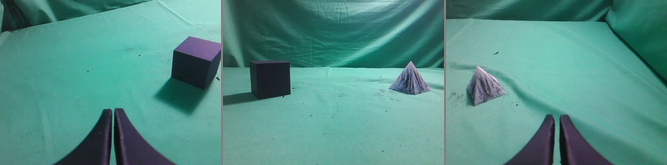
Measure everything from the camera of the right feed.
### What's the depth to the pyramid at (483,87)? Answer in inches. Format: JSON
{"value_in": 12.5}

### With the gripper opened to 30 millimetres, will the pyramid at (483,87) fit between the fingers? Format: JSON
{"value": false}

